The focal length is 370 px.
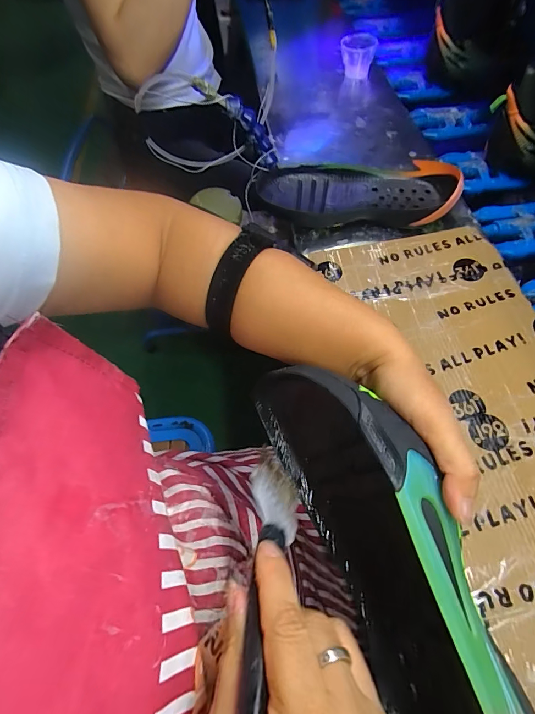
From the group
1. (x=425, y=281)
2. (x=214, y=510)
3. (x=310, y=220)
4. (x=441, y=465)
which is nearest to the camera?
(x=441, y=465)

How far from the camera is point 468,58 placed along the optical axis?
0.64m

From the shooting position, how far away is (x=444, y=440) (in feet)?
0.64

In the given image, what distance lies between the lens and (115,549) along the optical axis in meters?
0.16

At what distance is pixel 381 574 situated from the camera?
24.0 centimetres

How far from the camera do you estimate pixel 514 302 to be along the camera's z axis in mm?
399

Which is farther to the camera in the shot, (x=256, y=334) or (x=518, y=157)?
(x=518, y=157)

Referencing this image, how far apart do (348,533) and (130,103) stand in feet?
2.71

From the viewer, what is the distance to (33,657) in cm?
12.7

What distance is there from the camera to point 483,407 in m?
0.35

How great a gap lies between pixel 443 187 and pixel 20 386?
0.50 meters

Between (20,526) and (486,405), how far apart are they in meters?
0.36

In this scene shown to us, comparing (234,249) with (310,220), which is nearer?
(234,249)

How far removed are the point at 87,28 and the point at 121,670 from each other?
84.4 centimetres

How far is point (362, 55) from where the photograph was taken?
631 mm

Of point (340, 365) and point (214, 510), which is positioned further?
point (214, 510)

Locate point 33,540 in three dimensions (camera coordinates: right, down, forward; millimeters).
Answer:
(-81, 64, 137)

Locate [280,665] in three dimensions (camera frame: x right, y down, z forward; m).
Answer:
(0.006, 0.119, 0.149)

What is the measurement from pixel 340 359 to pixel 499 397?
205mm

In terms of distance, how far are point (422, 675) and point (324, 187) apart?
50.9 cm

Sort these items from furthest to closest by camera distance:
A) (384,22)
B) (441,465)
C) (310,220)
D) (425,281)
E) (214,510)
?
(384,22), (310,220), (425,281), (214,510), (441,465)

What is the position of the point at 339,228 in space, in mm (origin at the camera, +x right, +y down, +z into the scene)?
(97, -173, 481)

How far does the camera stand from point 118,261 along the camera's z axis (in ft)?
0.75
